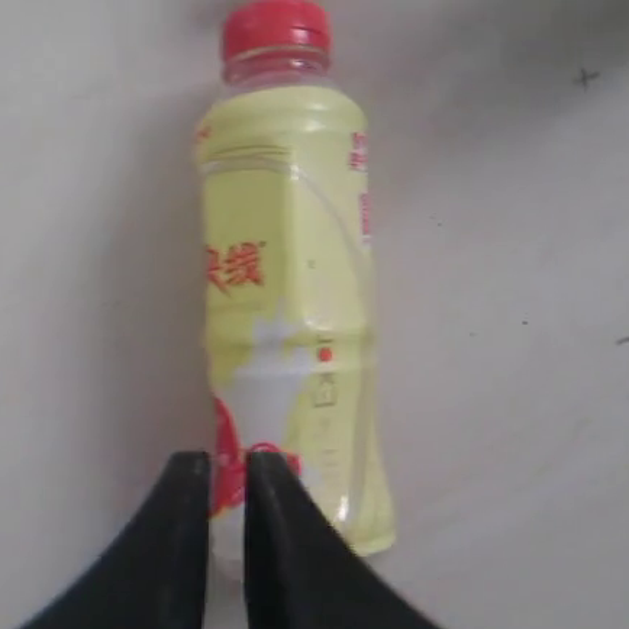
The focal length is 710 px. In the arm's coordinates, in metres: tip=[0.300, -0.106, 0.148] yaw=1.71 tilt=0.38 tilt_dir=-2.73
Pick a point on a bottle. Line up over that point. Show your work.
Bottle: at (281, 144)
Where the gripper would land: (266, 414)
Gap right in the image ≈ 0.004 m
Gap up in the image ≈ 0.089 m
Image right, in the arm's axes = (cos(yaw), sin(yaw)) = (cos(1.71), sin(1.71)) = (-0.139, 0.990)
Image up, in the arm's axes = (-sin(yaw), cos(yaw)) = (-0.990, -0.139)
Move = gap right × image right + gap up × image up = 0.004 × (-0.139, 0.990) + 0.089 × (-0.990, -0.139) = (-0.089, -0.008) m
Goal = tip + move = (0.300, -0.106) + (-0.089, -0.008) = (0.211, -0.114) m
Distance to move = √((-0.089)² + (-0.008)²) = 0.089 m
Lined up before the move (within 0.02 m)? 0.089 ≥ 0.02, so no
